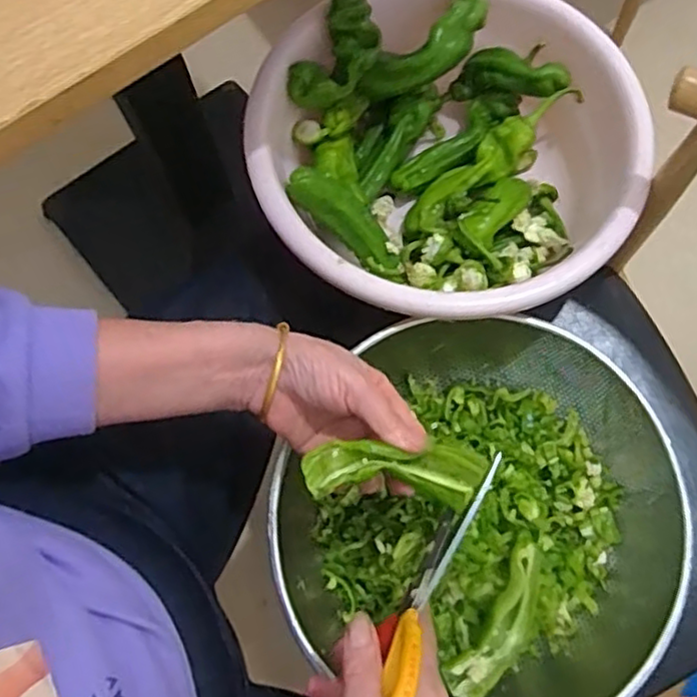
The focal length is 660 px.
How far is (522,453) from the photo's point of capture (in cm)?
53.7

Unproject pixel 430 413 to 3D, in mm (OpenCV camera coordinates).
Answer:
(75, 53, 575)

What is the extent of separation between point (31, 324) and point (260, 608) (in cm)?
65.4

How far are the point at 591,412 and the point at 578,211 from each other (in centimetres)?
20.7

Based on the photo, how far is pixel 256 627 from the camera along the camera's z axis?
92.3 centimetres

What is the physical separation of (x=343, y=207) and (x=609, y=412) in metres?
0.302

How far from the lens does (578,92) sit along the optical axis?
1.949 ft

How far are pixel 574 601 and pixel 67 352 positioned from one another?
42.0 centimetres

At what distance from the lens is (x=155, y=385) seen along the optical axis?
1.331ft

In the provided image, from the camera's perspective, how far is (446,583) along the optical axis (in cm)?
50.8

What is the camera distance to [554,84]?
1.941 ft

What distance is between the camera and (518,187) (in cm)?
59.8

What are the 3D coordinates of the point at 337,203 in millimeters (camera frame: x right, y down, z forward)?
(-5, -122, 540)

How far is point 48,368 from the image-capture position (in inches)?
15.25

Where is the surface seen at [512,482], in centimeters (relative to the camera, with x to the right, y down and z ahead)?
(13.2, 10.2, 51.4)

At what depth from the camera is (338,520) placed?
0.545m
